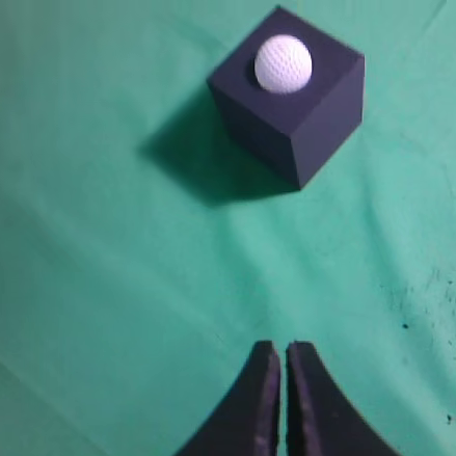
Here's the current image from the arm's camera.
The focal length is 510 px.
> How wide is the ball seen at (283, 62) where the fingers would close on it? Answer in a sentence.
For the ball seen at (283, 62), the width is 1.6in.
